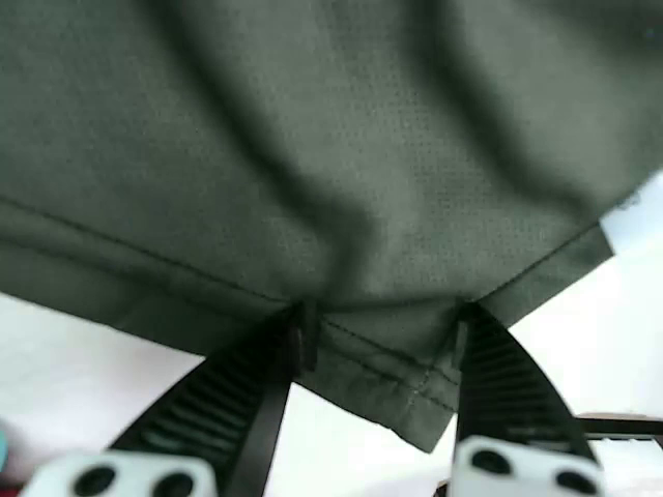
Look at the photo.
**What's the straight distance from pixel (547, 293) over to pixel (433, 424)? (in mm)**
Best guess: 54 mm.

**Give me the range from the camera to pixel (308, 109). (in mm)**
Its depth is about 92 mm.

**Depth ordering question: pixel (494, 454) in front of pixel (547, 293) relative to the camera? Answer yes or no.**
yes

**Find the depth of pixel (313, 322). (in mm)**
126 mm or so.

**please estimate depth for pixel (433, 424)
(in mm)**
The depth is 148 mm.

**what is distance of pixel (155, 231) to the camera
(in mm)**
104 mm, roughly.

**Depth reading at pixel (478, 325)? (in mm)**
Around 119 mm.

